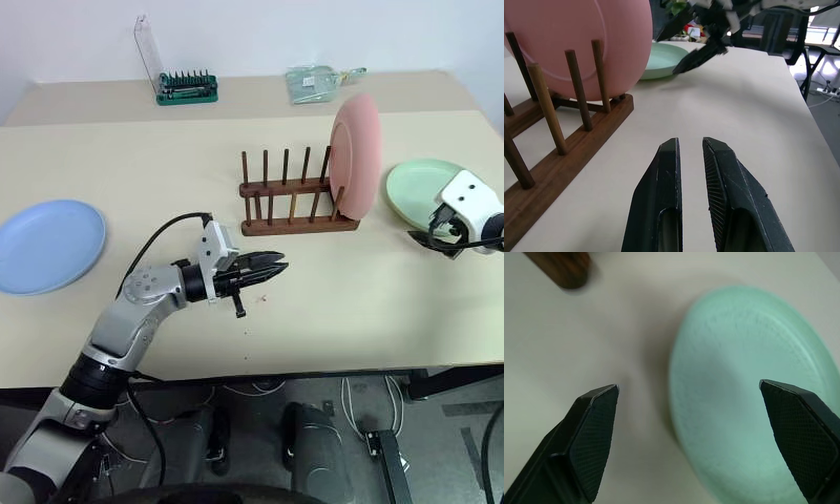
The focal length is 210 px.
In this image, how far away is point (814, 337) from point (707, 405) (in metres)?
0.157

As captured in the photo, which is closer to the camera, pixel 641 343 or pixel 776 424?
pixel 776 424

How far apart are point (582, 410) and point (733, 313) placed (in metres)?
0.167

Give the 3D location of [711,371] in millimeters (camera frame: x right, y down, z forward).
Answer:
(33, -5, 167)

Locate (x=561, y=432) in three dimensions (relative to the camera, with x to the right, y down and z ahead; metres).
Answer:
(-0.033, 0.016, 0.062)

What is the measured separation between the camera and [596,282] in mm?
150

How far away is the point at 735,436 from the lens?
0.523ft

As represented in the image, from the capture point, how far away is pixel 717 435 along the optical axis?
15.2 centimetres

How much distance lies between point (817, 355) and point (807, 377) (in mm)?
27

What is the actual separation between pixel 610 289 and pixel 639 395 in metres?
0.083

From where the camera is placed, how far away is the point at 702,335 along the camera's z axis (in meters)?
0.170

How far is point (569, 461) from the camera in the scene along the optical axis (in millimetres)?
57

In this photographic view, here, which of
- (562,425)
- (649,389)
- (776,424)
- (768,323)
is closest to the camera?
(562,425)

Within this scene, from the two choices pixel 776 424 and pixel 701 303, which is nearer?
pixel 776 424

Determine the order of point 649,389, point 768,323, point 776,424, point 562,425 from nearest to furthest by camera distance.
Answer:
point 562,425, point 776,424, point 649,389, point 768,323

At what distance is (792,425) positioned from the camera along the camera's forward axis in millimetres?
76

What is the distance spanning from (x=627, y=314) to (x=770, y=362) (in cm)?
14.4

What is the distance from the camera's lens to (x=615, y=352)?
0.464 feet

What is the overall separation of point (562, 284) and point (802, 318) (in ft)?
0.777

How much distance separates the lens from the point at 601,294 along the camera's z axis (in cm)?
15.0

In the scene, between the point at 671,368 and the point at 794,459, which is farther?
the point at 671,368

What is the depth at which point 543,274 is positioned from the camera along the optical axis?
0.458 ft

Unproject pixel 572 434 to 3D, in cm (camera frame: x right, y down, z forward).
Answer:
(-2.9, 1.7, 6.1)
